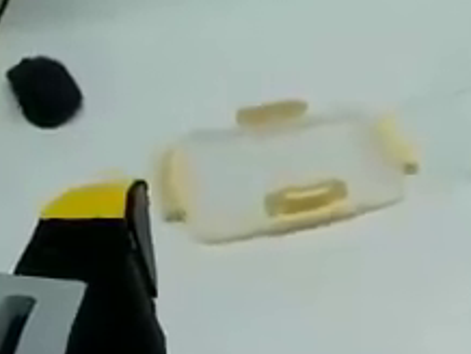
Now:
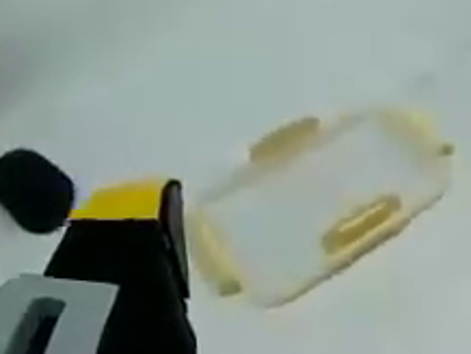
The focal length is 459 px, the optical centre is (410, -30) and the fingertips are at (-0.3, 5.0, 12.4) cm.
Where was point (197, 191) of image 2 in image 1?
[182, 132]
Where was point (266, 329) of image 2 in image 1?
[200, 259]
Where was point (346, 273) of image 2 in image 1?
[286, 237]
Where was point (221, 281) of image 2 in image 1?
[169, 209]
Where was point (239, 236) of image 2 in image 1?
[199, 177]
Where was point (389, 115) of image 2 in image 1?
[370, 123]
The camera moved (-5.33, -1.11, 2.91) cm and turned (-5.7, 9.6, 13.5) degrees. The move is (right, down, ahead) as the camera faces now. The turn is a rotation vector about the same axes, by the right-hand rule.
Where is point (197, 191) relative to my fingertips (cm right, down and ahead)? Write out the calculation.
Same point in image 1: (182, 132)
Lens distortion: too large to triangulate
Estimated depth ≈ 29.3 cm
Right of the camera ≈ -16.2 cm
Down from the camera ≈ 16.8 cm
From the fingertips = (right, down, depth) - fingertips = (-16.2, 16.8, 29.3) - (-0.3, 5.0, 12.4) = (-15.9, 11.8, 16.9) cm
Is that point where the fingertips would close? no
